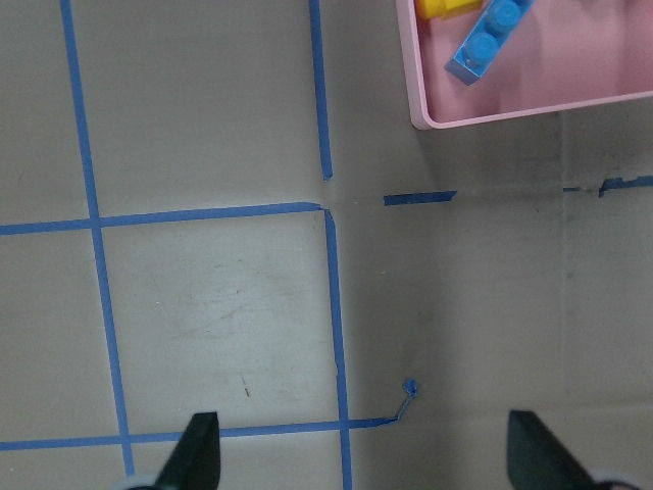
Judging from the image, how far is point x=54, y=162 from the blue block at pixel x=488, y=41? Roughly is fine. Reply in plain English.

Straight-line distance, point x=54, y=162 to the blue block at pixel x=488, y=41: 427 millimetres.

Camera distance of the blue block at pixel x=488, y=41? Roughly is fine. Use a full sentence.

The picture puts the blue block at pixel x=488, y=41 at a depth of 401 millimetres.

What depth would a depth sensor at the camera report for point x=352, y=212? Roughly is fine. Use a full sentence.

In camera coordinates, point x=352, y=212 has a depth of 481 millimetres.

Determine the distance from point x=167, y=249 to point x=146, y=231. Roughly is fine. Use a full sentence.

Point x=167, y=249 and point x=146, y=231 sit about 28 millimetres from each other.

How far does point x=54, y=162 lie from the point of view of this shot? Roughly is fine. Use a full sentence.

Point x=54, y=162 appears at a camera distance of 475 millimetres.

